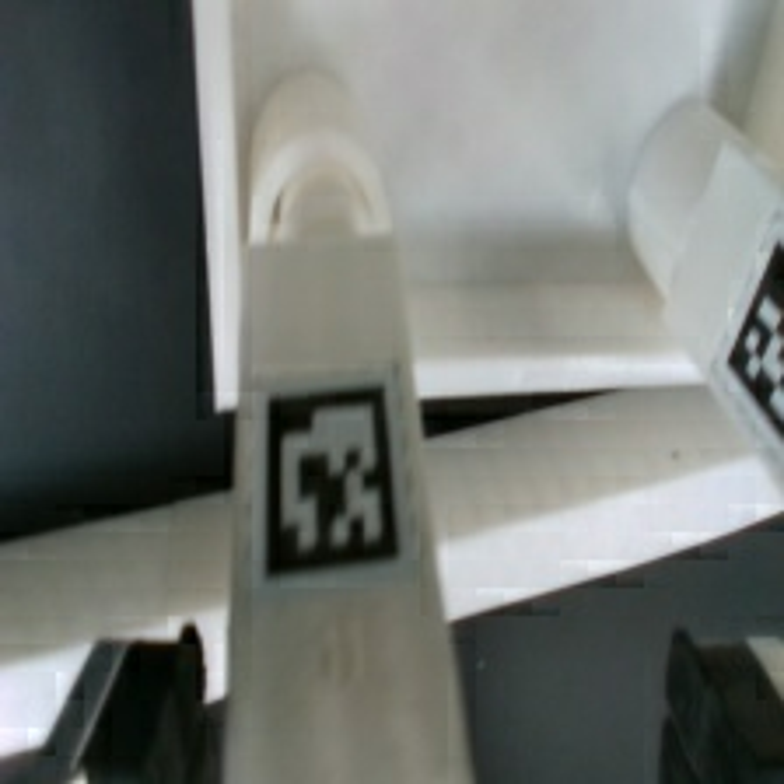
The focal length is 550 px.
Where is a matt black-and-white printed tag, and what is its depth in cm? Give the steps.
Position in the image: (330, 477)
Opposite edges: (267, 484), (389, 474)
Apparent span = sqrt((389 - 267)**2 + (484 - 474)**2) = 122 px
Actual span ~ 1.9 cm
Distance = focal length * actual span / apparent span = 550 * 1.9 / 122 = 8.6 cm
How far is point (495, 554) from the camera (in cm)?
17.4
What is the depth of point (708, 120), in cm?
16.0
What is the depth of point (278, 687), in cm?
7.5
